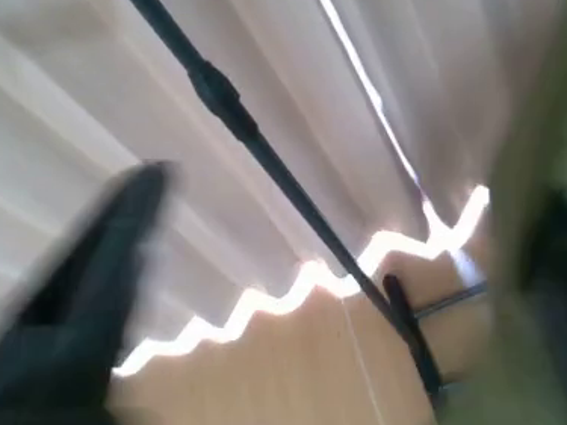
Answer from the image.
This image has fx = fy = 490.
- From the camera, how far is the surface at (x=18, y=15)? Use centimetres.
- 58 cm
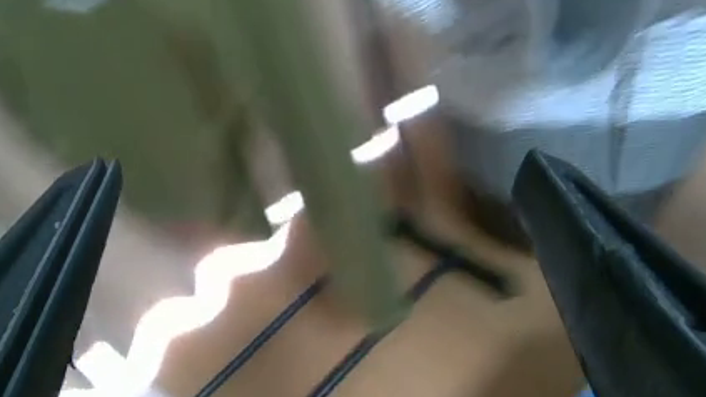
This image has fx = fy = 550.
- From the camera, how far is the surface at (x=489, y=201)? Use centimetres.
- 93 cm
